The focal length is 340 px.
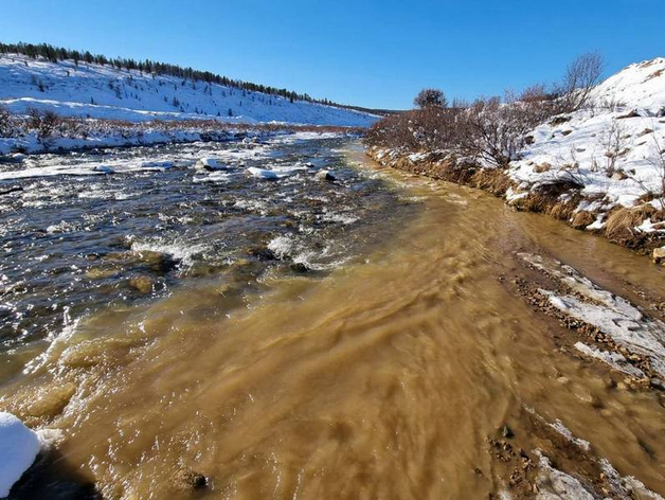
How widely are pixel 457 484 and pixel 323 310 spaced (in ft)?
8.52

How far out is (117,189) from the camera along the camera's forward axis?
467 inches

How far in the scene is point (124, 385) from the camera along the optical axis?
3.37m

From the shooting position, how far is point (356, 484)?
2480 millimetres

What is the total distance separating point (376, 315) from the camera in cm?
466

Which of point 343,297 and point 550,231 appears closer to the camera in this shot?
point 343,297

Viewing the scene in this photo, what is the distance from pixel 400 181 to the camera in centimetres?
1463

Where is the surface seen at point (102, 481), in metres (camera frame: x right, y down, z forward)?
(-1.67, 1.68, 2.50)

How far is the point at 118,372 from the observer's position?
3.54 m

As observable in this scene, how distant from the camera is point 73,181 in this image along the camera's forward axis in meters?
12.9

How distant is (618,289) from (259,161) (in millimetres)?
17741

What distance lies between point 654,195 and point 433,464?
8658mm

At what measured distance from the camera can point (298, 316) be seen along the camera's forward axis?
4.58 m

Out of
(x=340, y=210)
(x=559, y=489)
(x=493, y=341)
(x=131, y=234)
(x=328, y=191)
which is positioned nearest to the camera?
(x=559, y=489)

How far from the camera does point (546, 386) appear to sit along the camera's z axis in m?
3.46

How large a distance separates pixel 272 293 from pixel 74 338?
7.97 ft

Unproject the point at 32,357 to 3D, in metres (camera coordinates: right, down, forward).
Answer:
(-3.25, 1.16, 3.73)

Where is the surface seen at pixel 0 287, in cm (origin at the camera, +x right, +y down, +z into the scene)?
(-493, 56, 511)

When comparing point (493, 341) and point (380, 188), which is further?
point (380, 188)

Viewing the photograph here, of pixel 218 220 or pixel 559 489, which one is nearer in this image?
pixel 559 489

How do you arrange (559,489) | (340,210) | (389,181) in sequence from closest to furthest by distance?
(559,489), (340,210), (389,181)

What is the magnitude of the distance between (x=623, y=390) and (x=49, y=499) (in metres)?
4.96

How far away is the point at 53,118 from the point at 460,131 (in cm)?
2686
